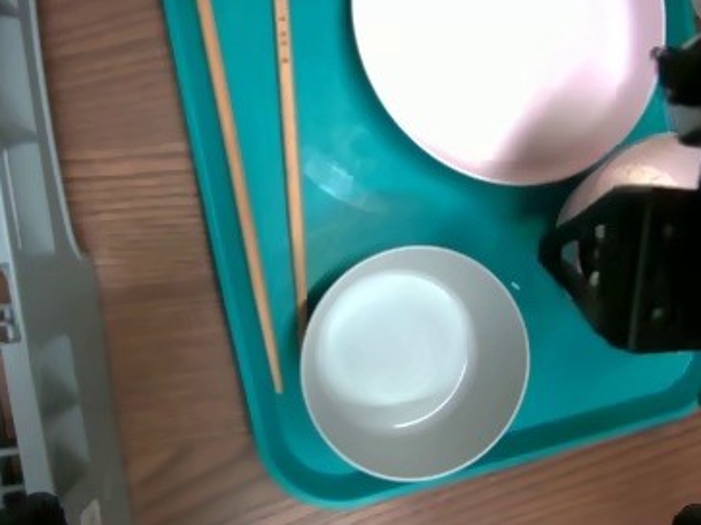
> Determine whether the white bowl near <414, 354> is narrower than 30 centimeters.
1. No
2. Yes
2. Yes
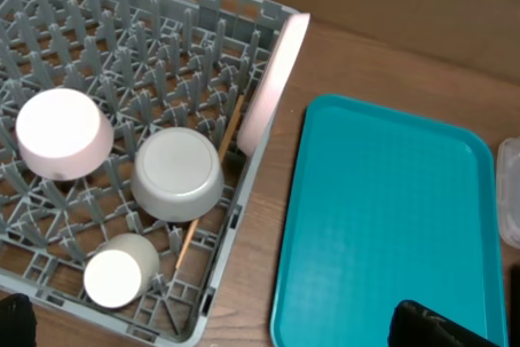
> Determine whether the small cup near <175, 175> is narrower than 5 centimeters.
1. Yes
2. No
2. No
